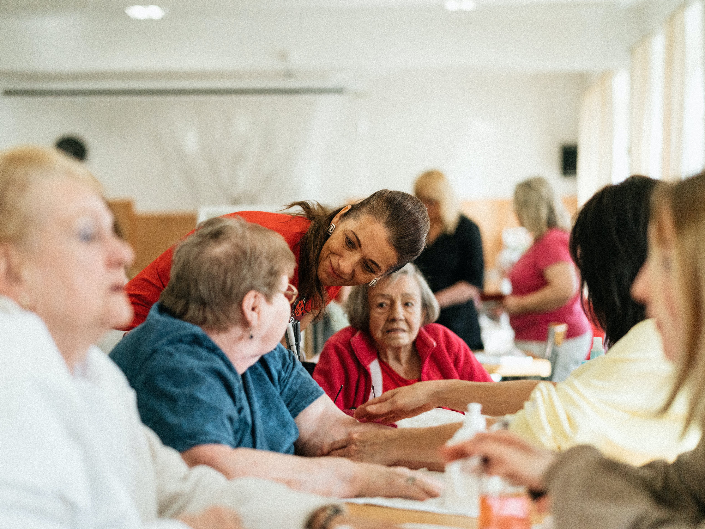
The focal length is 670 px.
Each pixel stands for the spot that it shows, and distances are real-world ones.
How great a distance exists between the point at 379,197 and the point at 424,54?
4601 millimetres

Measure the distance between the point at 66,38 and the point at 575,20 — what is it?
15.8 ft

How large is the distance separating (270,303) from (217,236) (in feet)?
0.59

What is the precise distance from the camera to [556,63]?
6.34 m

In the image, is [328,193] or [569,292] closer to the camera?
[569,292]

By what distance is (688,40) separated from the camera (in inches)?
205

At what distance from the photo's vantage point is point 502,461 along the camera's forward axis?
1043 millimetres

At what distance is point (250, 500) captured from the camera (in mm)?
1135

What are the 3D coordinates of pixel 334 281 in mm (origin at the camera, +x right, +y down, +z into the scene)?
(-60, 55, 2212)

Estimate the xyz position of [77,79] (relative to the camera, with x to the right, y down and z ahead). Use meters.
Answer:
(-3.11, -2.09, 7.60)

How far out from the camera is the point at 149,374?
130 cm

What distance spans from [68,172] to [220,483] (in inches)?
22.9

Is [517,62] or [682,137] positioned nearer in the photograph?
[682,137]

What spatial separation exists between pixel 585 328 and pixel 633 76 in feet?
9.86

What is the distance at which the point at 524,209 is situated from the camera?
4.13 meters

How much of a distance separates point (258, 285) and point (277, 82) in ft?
22.5

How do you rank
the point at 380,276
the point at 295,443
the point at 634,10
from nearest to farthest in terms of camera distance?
the point at 295,443 → the point at 380,276 → the point at 634,10

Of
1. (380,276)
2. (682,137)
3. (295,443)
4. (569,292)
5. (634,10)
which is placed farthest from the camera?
(634,10)

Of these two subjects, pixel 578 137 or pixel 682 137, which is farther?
pixel 578 137

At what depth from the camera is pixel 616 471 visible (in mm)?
974

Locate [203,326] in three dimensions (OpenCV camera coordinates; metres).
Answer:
(-0.31, 0.13, 1.41)

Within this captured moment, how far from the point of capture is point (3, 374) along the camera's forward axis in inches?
33.3

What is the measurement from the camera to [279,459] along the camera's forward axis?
1384 mm
